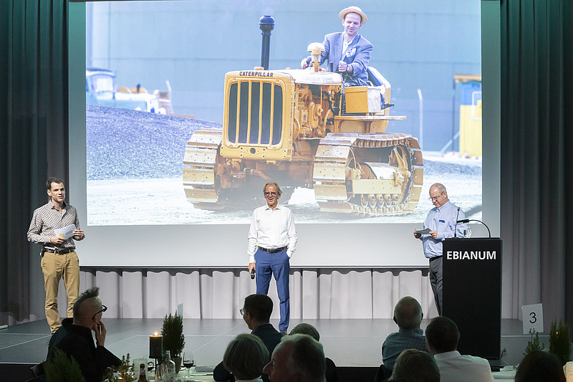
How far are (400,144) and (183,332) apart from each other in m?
2.91

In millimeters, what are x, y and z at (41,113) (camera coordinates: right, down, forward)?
(-2649, -838, 6977)

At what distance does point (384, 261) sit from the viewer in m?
6.74

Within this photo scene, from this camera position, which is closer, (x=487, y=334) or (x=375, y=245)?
(x=487, y=334)

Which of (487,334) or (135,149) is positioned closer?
(487,334)

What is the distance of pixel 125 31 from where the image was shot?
6.95 m

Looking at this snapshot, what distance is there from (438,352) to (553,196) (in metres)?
4.45

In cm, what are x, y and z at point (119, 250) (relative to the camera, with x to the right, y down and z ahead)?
(-181, 64, 697)

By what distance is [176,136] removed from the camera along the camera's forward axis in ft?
22.6

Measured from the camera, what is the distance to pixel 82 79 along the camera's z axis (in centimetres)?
702

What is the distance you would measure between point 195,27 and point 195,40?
0.14 m

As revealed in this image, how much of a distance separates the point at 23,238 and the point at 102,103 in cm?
168

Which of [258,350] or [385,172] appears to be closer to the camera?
[258,350]

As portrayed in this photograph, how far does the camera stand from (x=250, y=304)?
327 cm

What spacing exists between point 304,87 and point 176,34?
1.49m

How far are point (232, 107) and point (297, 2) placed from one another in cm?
129

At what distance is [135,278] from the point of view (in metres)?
6.96

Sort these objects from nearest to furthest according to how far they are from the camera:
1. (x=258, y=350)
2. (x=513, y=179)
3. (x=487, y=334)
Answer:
(x=258, y=350)
(x=487, y=334)
(x=513, y=179)

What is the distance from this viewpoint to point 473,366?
253 centimetres

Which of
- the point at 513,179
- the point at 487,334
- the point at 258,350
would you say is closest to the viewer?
the point at 258,350

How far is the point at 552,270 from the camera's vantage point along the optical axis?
21.5ft

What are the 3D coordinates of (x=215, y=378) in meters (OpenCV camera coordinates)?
(-0.31, 0.82, 2.81)

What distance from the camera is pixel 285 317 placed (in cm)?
571
